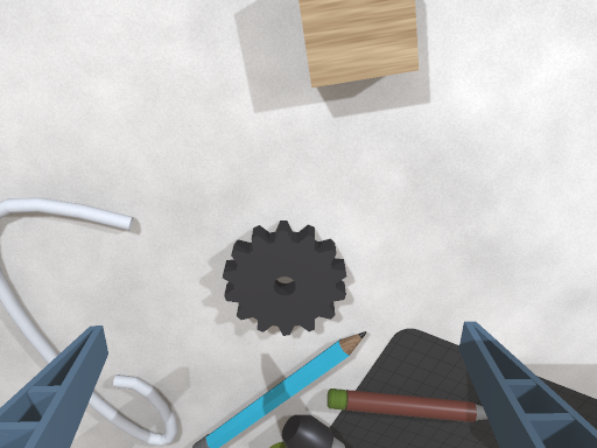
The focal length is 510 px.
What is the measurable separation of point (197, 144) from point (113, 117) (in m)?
0.03

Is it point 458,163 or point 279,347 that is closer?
point 458,163

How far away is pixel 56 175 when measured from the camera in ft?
0.68

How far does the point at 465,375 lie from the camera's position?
256mm

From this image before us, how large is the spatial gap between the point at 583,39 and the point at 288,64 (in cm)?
10.7

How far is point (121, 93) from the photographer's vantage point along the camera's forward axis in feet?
0.63

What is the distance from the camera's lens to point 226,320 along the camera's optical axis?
24.2cm

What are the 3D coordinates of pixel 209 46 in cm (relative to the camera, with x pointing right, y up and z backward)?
(-3.3, 6.5, -18.5)

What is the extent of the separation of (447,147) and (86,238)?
15.7cm

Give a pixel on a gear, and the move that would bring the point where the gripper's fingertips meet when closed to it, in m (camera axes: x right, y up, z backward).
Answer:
(293,263), offset (0.001, 0.015, -0.073)

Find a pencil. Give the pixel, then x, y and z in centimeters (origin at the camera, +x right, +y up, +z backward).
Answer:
(281, 392), at (-0.8, -8.3, -25.1)

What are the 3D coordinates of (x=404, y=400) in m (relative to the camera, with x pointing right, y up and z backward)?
(0.053, -0.089, -0.255)

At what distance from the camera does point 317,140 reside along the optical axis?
0.20 meters

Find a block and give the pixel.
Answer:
(358, 39)

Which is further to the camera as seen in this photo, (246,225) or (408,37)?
(246,225)

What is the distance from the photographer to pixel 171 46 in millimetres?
185

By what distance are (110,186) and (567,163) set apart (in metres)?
0.19

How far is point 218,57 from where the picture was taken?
0.19 m

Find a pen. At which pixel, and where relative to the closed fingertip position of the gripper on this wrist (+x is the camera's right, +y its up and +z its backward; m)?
(405, 405), offset (0.057, -0.059, -0.111)

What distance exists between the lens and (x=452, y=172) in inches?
8.15

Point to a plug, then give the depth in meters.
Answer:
(308, 433), 0.253 meters

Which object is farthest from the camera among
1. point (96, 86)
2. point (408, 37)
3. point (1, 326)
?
point (1, 326)
